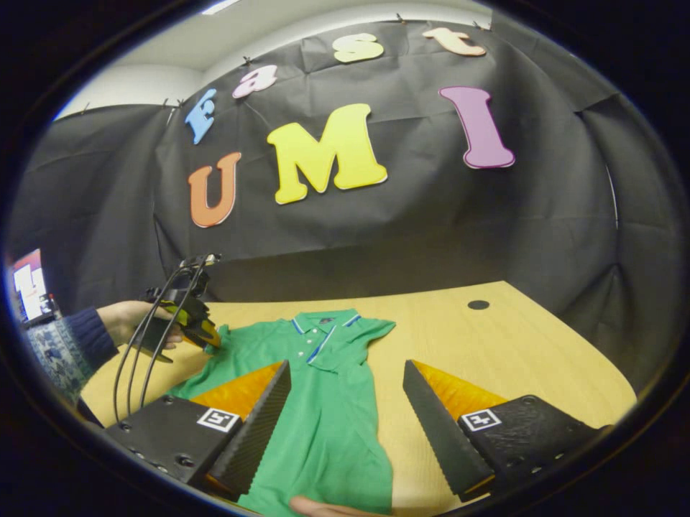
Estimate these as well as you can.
From where the picture was taken, the shirt at (324, 416) is about 9 inches away.
From where the picture was taken, the point at (327, 318) is about 21 inches away.
From where the picture was taken, the table at (497, 345) is about 12 inches away.
From where the picture was taken, the point at (165, 174) is about 30 inches away.
From where the picture was taken, the point at (536, 241) is about 18 inches away.
From where the picture was taken, the point at (279, 434) is about 8 inches away.
The image puts the point at (435, 414) at a depth of 3 inches.
The camera sees the point at (490, 309) at a depth of 17 inches.
